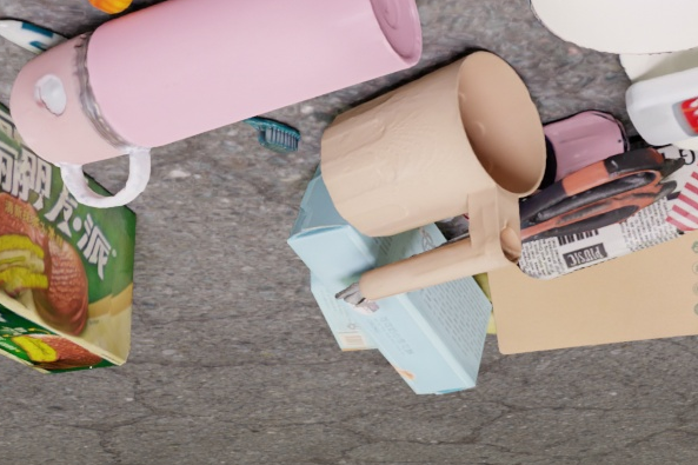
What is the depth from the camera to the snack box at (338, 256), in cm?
72.9
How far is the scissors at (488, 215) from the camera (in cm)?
65.8
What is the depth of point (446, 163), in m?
0.57
